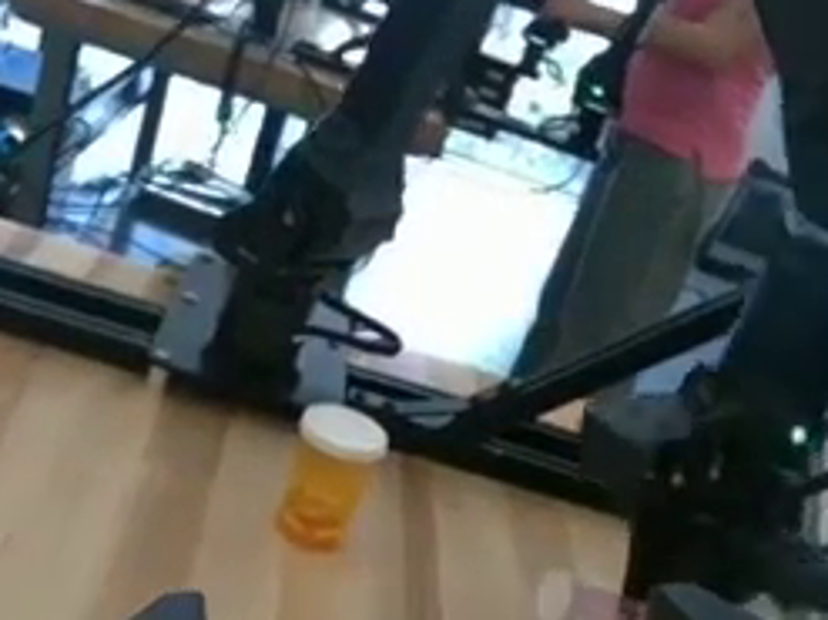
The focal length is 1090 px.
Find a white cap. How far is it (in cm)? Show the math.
Location: (340, 434)
Endpoints: (300, 434), (383, 434)
Apparent span = 383 - 300 = 83 px
True span ≈ 4.6 cm
Depth = focal length * true span / apparent span = 1090 * 4.6 / 83 = 60.4 cm
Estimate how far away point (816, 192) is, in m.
0.468
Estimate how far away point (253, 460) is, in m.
0.642
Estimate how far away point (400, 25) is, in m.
0.594
